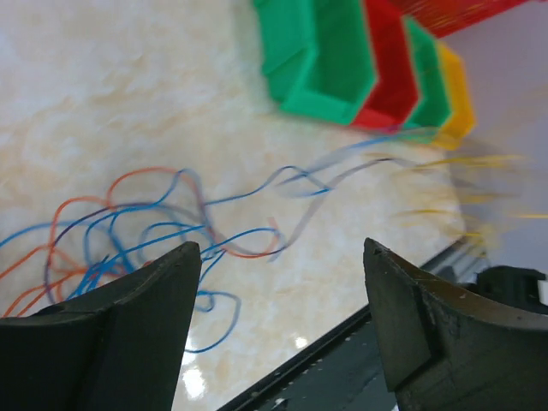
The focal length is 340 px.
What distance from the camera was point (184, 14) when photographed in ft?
1.091

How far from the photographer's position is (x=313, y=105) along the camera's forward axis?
385 millimetres

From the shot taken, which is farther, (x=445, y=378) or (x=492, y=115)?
(x=492, y=115)

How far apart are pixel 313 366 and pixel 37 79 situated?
0.357m

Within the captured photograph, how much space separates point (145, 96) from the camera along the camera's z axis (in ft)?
0.946

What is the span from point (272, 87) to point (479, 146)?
57.7cm

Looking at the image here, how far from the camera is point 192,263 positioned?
5.38 inches

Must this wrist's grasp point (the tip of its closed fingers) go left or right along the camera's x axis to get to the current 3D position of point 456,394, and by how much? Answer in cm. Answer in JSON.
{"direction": "right", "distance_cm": 3.7}

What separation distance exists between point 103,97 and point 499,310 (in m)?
0.290

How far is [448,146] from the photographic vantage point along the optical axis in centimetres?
66.1

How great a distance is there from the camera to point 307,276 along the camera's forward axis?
0.378m

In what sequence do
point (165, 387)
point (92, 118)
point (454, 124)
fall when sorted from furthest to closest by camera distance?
point (454, 124) → point (92, 118) → point (165, 387)

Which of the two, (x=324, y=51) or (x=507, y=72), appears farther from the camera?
(x=507, y=72)

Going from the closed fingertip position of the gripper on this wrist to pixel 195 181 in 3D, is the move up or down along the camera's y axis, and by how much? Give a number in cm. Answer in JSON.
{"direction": "up", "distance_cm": 4.2}

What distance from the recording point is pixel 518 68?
0.670 metres

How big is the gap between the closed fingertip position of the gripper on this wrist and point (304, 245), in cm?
23.7

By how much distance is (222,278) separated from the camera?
305 mm

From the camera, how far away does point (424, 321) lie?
8.5cm

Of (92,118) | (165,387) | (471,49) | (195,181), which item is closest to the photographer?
(165,387)

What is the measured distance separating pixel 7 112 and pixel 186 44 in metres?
0.170

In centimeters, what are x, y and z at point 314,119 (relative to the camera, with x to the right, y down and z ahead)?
(4.8, -11.4, 44.1)

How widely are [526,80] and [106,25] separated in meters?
0.756

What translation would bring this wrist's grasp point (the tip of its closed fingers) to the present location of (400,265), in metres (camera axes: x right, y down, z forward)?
(0.039, 0.000, -0.040)

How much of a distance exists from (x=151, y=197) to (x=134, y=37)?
144 mm

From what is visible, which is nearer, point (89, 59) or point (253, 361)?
point (89, 59)

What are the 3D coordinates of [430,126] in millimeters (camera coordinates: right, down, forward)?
(269, -141, 588)

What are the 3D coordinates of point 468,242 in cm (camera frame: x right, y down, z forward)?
(40.9, 7.9, 71.3)
